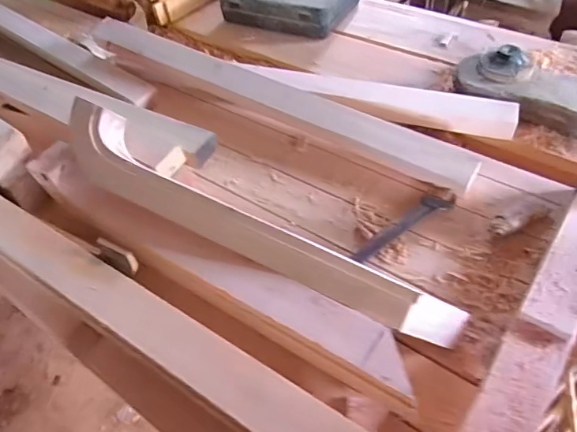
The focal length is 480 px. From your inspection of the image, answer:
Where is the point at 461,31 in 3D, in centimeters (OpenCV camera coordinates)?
(36.8, -39.5, 103.4)

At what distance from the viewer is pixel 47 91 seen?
84.4cm

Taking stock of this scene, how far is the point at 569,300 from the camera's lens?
545 millimetres

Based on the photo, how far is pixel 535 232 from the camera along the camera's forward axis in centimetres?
65.6

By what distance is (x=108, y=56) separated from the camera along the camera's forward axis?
101.8 cm

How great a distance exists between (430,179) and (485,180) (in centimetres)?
7.7

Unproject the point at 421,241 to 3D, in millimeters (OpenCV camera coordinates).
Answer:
(180, 35, 661)

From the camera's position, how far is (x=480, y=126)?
0.792 metres

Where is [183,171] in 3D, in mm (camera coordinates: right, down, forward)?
(-165, -70, 755)

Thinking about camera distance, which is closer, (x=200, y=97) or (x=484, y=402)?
(x=484, y=402)

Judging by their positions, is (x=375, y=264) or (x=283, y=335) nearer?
(x=283, y=335)

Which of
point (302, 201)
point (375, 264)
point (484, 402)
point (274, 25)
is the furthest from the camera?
point (274, 25)

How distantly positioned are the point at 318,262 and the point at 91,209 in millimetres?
343

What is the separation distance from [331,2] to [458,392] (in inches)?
32.15

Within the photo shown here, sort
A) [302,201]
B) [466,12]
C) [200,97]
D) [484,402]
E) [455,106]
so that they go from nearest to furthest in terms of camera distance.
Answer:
[484,402], [302,201], [455,106], [200,97], [466,12]

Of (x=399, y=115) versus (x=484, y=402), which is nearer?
(x=484, y=402)

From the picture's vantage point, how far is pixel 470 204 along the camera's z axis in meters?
0.690

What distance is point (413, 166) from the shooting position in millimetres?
753

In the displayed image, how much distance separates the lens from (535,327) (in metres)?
0.537

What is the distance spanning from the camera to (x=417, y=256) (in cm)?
64.9

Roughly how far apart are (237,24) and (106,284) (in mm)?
796

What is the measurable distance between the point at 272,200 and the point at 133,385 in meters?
0.324

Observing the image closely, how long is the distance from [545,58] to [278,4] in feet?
1.825
